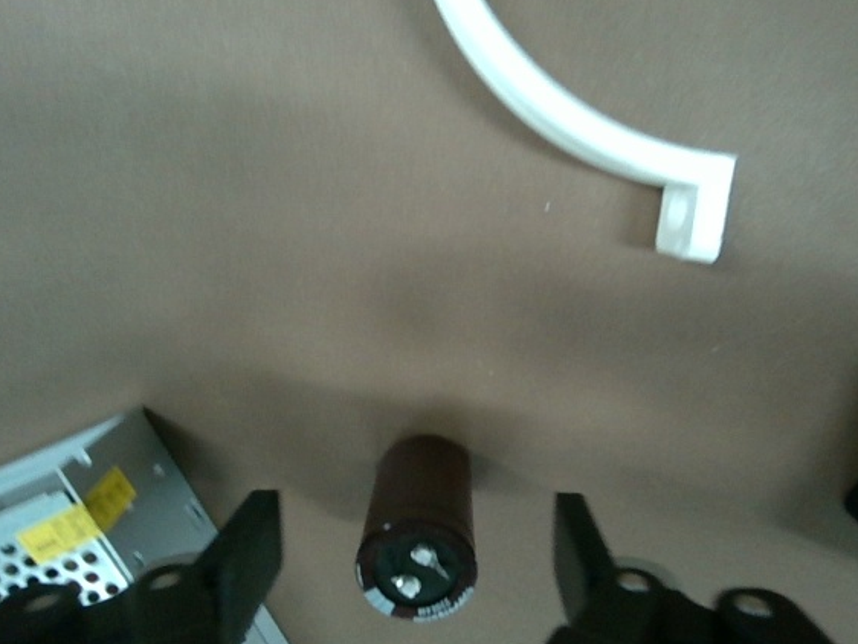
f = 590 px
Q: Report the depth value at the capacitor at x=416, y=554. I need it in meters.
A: 0.138 meters
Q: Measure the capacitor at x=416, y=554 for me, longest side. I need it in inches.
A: 2.0 inches
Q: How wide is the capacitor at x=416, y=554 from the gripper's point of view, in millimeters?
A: 27 millimeters
